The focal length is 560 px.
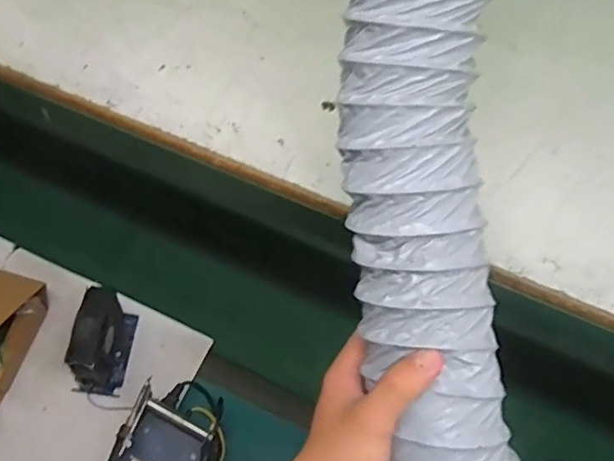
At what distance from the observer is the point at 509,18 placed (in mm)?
629

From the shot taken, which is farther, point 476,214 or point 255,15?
point 255,15

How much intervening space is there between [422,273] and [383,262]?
24mm

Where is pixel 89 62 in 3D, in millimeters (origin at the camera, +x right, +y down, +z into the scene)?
(-211, -163, 525)

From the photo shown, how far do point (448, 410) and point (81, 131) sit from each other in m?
0.86

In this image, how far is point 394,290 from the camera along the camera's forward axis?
34.6cm

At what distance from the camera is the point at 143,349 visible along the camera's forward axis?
863mm

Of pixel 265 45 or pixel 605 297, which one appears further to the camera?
pixel 265 45

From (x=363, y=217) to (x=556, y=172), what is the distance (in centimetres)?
24.3

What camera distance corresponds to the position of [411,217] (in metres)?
0.33

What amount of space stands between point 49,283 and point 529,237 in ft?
2.47

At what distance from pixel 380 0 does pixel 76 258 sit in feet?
3.23

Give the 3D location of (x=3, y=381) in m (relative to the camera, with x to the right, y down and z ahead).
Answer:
(-0.450, 0.224, 0.774)

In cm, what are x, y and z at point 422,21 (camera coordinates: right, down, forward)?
(6.0, -11.2, 31.6)

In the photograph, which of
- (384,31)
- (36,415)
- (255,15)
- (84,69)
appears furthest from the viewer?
(36,415)

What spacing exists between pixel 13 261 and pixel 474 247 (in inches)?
33.06

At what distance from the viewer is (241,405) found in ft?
2.54

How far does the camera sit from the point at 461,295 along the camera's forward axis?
0.34m

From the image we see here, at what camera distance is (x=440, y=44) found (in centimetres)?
32.0

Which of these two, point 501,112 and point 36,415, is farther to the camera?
point 36,415

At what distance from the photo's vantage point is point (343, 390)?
375mm

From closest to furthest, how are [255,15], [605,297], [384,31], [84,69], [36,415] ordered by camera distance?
1. [384,31]
2. [605,297]
3. [84,69]
4. [255,15]
5. [36,415]

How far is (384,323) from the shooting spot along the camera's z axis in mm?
353
